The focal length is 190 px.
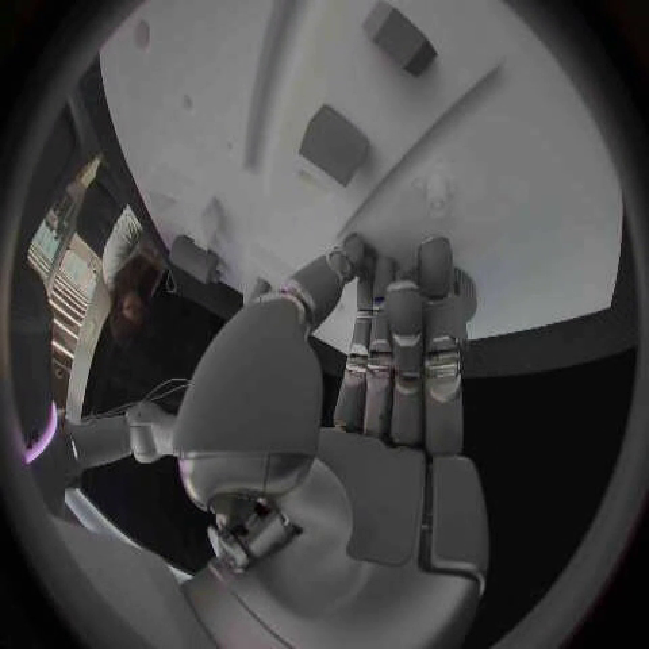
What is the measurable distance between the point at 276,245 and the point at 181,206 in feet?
0.331

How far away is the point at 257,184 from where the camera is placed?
101 mm

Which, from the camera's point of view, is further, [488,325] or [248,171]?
[488,325]

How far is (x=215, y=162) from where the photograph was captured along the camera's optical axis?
0.089 meters

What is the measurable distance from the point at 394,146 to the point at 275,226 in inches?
3.84

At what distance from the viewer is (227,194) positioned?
112mm

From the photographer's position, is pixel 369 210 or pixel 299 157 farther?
pixel 369 210

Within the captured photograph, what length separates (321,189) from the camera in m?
0.085

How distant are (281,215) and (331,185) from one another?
0.159ft

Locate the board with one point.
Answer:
(529, 162)

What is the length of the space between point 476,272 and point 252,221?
6.61 inches

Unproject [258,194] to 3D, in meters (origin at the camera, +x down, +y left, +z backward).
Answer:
(-0.071, 0.047, -0.107)

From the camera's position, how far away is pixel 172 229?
161mm

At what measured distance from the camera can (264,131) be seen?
0.072m

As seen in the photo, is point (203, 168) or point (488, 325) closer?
point (203, 168)

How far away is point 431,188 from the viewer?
0.213ft

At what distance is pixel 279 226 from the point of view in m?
0.126

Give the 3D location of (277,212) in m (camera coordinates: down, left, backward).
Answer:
(-0.061, 0.035, -0.114)
